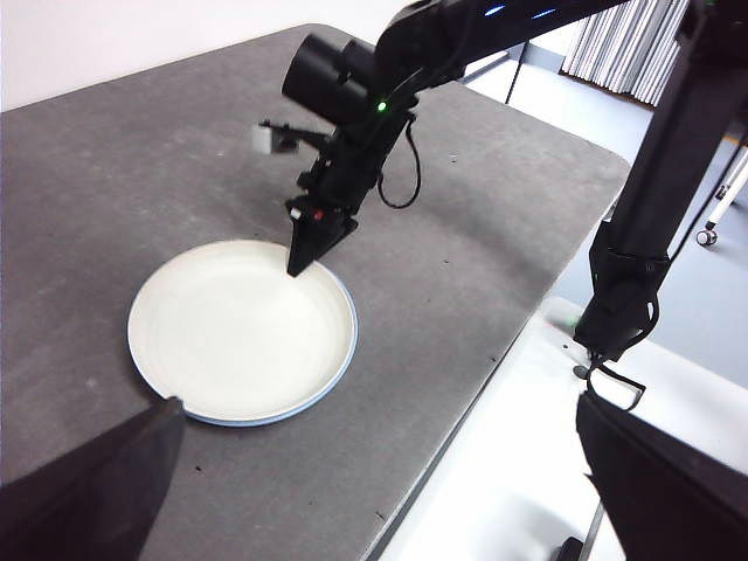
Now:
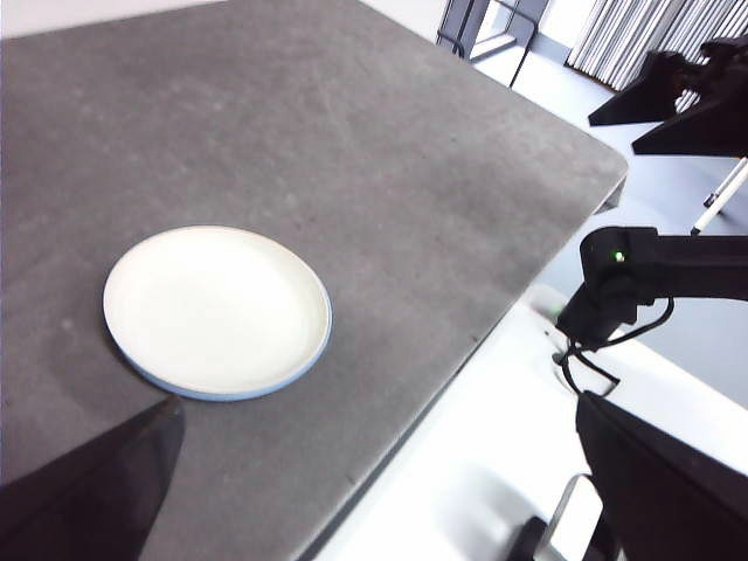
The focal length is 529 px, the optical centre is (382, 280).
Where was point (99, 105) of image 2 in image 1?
[108, 164]
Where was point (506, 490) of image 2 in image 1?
[542, 515]
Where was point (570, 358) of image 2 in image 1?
[595, 370]
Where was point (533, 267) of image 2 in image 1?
[545, 280]
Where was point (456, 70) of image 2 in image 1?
[449, 92]
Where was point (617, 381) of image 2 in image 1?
[643, 388]
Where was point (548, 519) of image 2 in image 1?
[584, 539]
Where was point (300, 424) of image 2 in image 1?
[326, 463]
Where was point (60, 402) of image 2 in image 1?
hidden
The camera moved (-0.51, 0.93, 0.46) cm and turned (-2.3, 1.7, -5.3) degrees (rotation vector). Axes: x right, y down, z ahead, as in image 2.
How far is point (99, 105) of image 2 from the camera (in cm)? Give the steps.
Match in image 1: (108, 164)
Lens distortion: small
Corrected for the turn = (108, 164) rotated by (2.3, -1.7, 5.3) degrees = (98, 113)
Disparity in y = 113 - 105 = 8 px, too small to triangulate
Depth ≈ 70.4 cm
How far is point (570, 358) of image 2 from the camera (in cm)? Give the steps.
Match in image 1: (595, 370)
Lens distortion: small
Corrected for the turn = (595, 370) rotated by (2.3, -1.7, 5.3) degrees = (568, 366)
Disparity in y = 366 - 358 = 8 px, too small to triangulate
Depth ≈ 60.7 cm
